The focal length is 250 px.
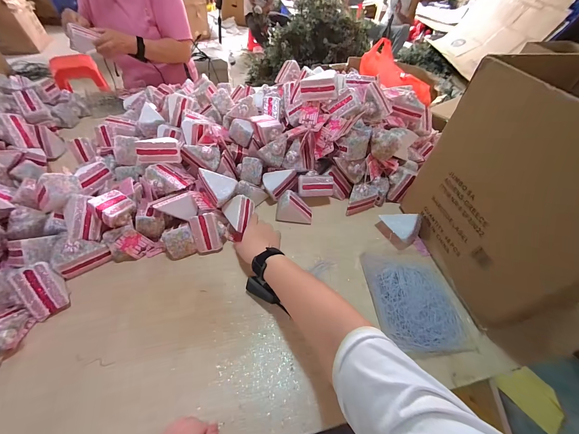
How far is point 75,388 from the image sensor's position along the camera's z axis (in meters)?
0.37

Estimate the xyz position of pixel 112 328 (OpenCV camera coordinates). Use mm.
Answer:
(-307, 194, 428)

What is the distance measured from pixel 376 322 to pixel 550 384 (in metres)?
1.30

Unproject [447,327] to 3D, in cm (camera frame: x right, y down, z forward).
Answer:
(30.1, 21.0, 46.8)

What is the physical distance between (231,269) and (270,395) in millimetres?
232

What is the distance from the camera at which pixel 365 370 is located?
0.26m

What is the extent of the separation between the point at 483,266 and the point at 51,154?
3.522ft

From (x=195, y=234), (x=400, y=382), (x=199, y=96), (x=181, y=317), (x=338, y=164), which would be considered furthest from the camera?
(x=199, y=96)

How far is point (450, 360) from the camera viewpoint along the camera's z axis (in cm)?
43.4

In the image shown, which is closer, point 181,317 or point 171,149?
point 181,317

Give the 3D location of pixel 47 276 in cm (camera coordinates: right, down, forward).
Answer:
(-42.2, 10.3, 42.9)

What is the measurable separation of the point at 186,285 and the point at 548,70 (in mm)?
887

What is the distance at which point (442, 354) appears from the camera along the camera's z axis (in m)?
0.44

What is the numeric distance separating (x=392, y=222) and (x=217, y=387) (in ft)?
1.57

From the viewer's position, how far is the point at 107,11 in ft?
3.10

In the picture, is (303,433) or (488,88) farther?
(488,88)

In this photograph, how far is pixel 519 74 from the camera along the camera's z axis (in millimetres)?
361

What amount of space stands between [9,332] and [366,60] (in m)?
1.67

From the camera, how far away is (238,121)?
67.6 cm

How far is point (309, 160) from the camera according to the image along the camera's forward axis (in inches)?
25.35

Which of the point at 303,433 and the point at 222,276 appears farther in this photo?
the point at 222,276

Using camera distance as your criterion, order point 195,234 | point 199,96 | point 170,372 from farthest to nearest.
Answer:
point 199,96
point 195,234
point 170,372

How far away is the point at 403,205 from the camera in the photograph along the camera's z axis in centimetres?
66.8
